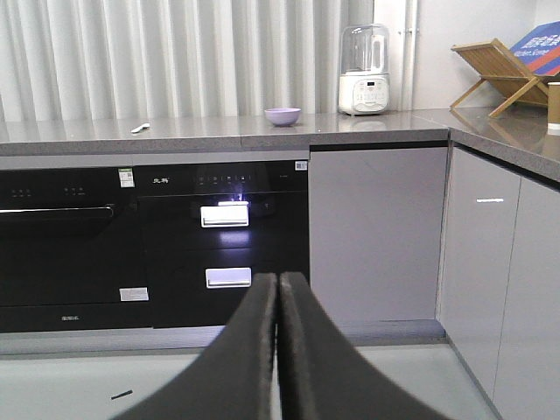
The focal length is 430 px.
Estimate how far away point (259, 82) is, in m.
1.984
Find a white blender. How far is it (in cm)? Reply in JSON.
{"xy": [363, 70], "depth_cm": 185.5}
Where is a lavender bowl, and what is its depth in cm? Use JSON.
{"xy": [283, 115], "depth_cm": 155.3}
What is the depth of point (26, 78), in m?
2.014
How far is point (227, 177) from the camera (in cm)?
147.2
